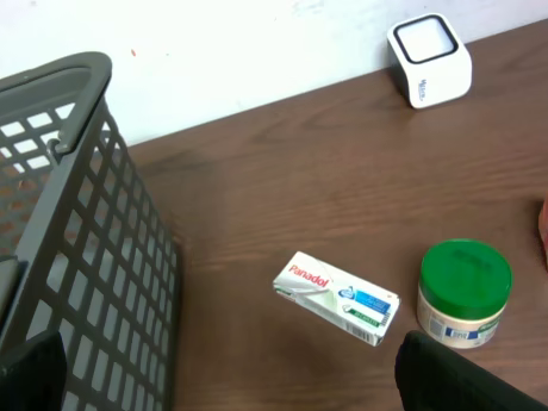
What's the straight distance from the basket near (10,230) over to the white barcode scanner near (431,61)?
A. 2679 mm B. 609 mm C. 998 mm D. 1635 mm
B
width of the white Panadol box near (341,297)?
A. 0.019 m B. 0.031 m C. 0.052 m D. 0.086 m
C
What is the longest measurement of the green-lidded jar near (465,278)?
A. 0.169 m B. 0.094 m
B
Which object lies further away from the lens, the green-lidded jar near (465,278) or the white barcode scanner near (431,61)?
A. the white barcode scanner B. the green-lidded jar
A
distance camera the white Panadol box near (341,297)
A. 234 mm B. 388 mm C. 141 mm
B
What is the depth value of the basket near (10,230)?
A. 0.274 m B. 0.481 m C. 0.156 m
B
